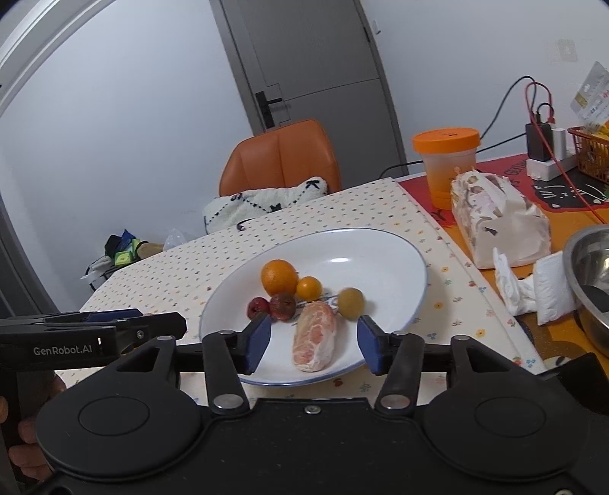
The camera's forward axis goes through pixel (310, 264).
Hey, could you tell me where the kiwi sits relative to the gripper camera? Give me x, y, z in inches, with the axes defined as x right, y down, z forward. (1.3, 1.7, 9.2)
